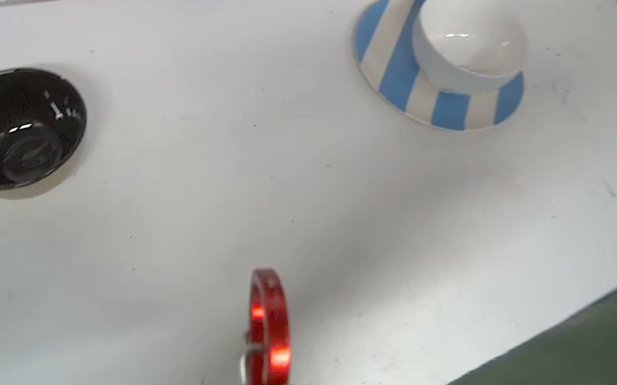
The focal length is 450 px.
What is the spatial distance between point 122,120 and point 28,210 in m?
0.117

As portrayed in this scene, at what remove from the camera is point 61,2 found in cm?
48.8

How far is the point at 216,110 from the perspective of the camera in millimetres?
464

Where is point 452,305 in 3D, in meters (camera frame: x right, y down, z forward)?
(0.122, 0.091, 0.421)

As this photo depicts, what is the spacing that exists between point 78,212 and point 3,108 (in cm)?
10.7

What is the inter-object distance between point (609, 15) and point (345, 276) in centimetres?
54.9

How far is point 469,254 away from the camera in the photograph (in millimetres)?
447

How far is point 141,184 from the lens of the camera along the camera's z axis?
409mm

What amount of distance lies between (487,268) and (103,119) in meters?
0.391

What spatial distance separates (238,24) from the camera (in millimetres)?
526

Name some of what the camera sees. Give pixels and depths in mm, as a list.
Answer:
- black bowl (10,126): 376 mm
- red clip (266,326): 88 mm

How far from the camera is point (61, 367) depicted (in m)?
0.332

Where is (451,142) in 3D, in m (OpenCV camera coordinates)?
(0.150, -0.052, 0.506)

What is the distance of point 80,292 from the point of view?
35.7 cm

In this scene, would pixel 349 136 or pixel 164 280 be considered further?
pixel 349 136

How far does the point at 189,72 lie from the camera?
1.571 feet

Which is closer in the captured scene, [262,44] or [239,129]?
[239,129]

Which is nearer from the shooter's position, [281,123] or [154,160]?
[154,160]
